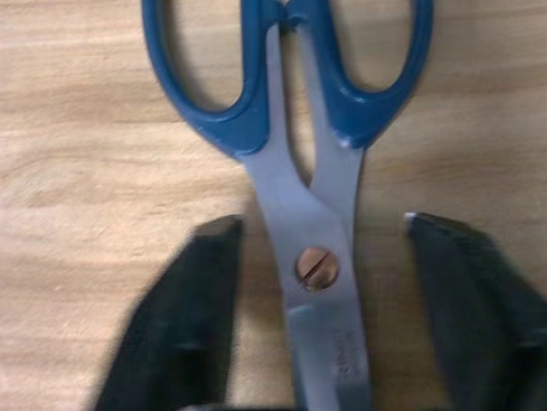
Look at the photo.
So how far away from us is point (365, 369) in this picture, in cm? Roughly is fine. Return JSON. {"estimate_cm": 10}
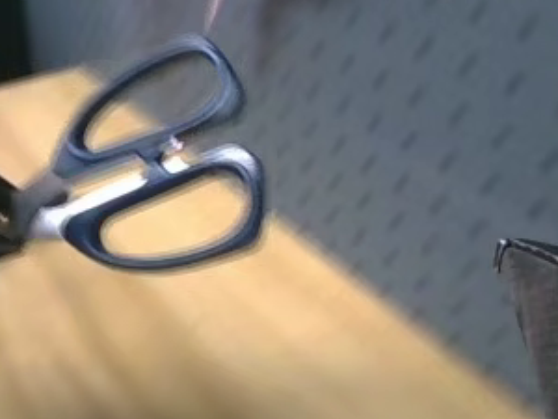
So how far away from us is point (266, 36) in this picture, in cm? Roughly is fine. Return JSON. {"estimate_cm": 45}
